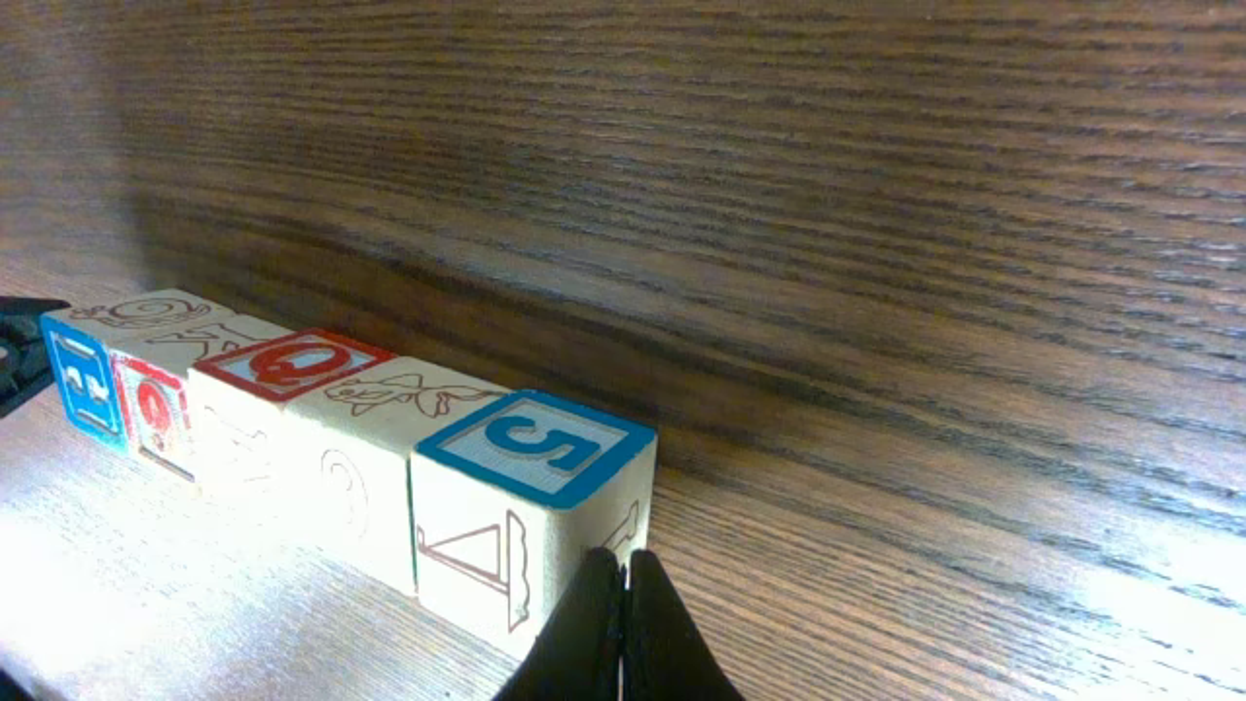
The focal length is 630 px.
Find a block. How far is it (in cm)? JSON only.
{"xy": [534, 470], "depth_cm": 9.5}
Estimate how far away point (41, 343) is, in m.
0.156
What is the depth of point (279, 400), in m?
0.111
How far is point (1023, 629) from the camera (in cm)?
8.8
